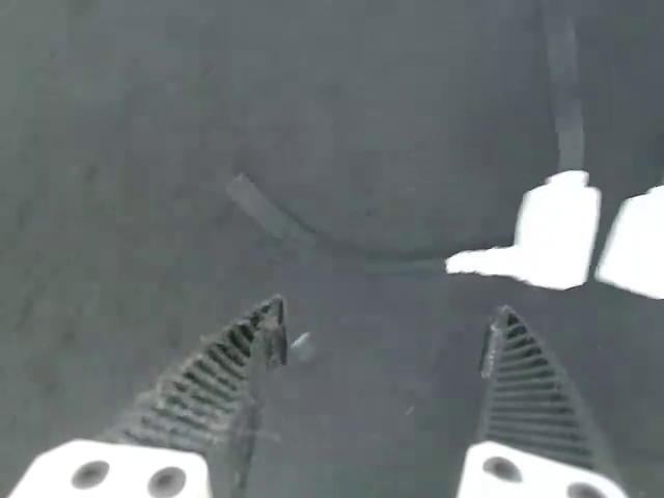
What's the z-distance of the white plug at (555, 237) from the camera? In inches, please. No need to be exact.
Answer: 10 in
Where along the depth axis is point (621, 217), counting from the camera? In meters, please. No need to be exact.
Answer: 0.25 m
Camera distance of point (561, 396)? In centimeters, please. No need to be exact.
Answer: 9 cm
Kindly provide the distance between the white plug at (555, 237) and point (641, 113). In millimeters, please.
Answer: 75 mm
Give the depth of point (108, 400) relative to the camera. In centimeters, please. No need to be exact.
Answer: 26 cm
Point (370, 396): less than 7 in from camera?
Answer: no
